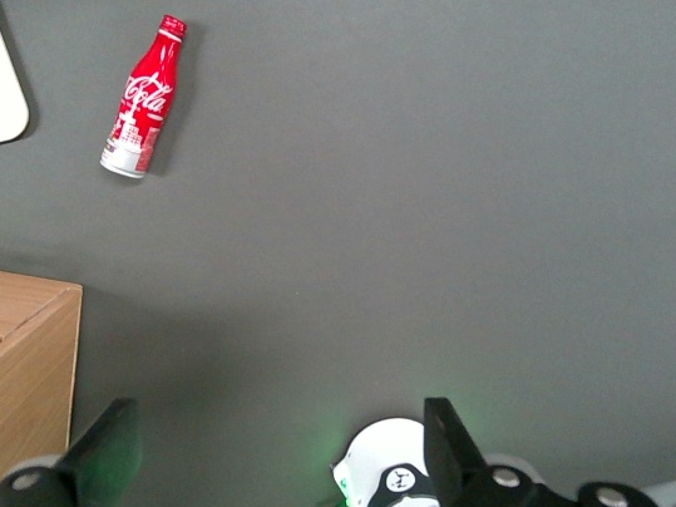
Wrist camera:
* **the coke bottle depth (from camera) (mm):** 547
* **breadth of the coke bottle (mm):** 51
* **physical length of the coke bottle (mm):** 188
